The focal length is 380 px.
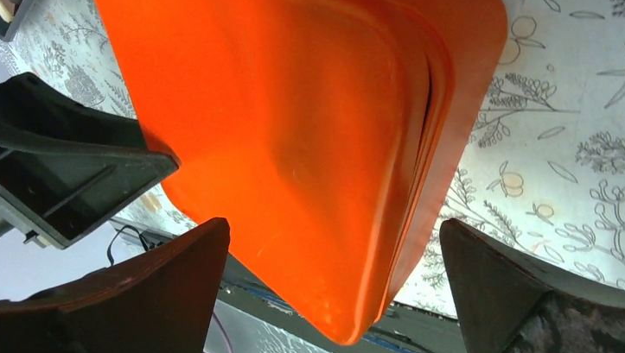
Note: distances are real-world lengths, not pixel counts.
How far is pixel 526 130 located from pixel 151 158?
210mm

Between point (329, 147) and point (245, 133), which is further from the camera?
point (245, 133)

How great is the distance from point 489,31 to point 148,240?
25.05 inches

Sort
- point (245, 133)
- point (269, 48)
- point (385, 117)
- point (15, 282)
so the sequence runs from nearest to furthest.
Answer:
point (385, 117)
point (269, 48)
point (245, 133)
point (15, 282)

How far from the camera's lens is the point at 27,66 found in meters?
0.562

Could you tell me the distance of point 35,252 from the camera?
0.731 metres

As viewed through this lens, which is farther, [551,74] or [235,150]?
[235,150]

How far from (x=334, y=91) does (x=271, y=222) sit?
10.1 centimetres

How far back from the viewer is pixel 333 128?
0.126 meters

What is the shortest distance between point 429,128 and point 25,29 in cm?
55.6

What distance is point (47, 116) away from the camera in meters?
0.271

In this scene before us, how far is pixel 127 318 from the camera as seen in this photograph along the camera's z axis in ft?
0.266

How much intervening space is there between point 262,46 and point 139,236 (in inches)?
24.34

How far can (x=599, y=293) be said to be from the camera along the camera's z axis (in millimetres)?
72

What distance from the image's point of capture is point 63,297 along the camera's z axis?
7.5cm

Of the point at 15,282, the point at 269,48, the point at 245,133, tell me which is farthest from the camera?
the point at 15,282

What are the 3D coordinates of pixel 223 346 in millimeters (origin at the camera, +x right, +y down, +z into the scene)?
(-178, 344, 760)

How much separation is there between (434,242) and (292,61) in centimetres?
14.9

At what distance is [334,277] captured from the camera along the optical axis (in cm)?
17.9

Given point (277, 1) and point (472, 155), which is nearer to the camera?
point (277, 1)

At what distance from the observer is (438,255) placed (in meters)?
0.226

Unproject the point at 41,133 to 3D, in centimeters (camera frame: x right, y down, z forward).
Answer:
(-18.8, -3.0, 27.1)

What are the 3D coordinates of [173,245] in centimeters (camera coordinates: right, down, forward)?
(-4.1, 2.1, 11.3)
